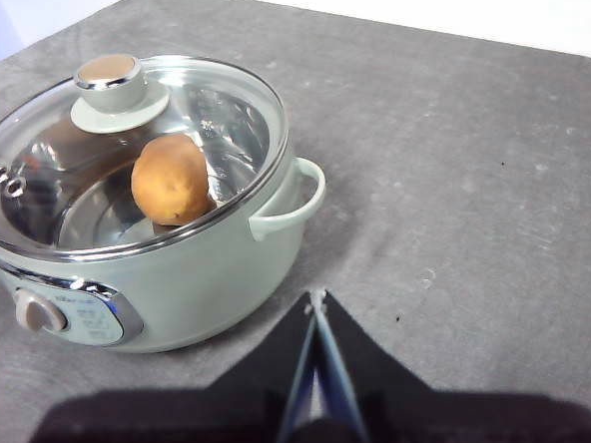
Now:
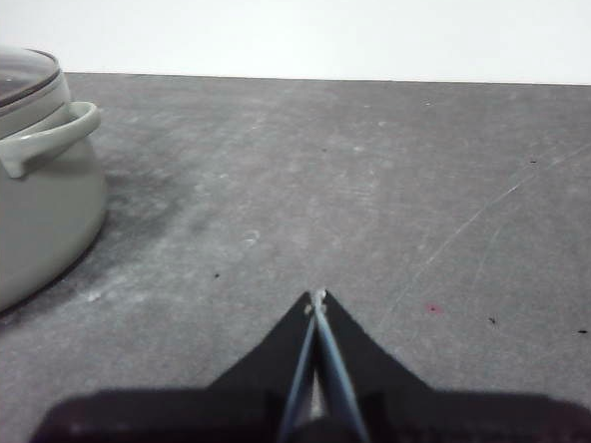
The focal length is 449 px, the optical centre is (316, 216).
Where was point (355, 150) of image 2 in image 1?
[538, 169]
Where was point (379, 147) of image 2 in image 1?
[565, 169]
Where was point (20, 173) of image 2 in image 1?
[263, 239]
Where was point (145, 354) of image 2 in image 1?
hidden
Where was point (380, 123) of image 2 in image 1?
[568, 129]
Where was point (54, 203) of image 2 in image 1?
[278, 249]
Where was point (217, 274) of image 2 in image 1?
[397, 318]
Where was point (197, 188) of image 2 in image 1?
[373, 197]
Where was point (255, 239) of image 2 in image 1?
[431, 281]
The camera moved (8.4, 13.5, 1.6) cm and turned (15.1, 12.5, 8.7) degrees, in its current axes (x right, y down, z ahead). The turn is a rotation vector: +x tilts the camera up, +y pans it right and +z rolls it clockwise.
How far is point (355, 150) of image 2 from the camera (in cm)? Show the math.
Same point in image 1: (538, 169)
Lens distortion: small
Corrected for the turn = (538, 169) rotated by (-15.1, -12.5, -8.7) degrees = (426, 264)
Parallax in y = 264 - 150 = 114 px
Pixels from centre = 264 - 216 = 48 px
Depth = (focal length * move down - pixels from centre * move ahead) / parallax = (449 * 13.5 - 48 * 1.6) / 114 = (6061.5 - 76.8) / 114 = 5984.7 / 114 = 52.5 cm
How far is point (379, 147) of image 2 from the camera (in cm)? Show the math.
Same point in image 1: (565, 169)
Lens distortion: small
Corrected for the turn = (565, 169) rotated by (-15.1, -12.5, -8.7) degrees = (448, 260)
Parallax in y = 260 - 147 = 113 px
Pixels from centre = 260 - 216 = 44 px
Depth = (focal length * move down - pixels from centre * move ahead) / parallax = (449 * 13.5 - 44 * 1.6) / 113 = (6061.5 - 70.4) / 113 = 5991.1 / 113 = 53.0 cm
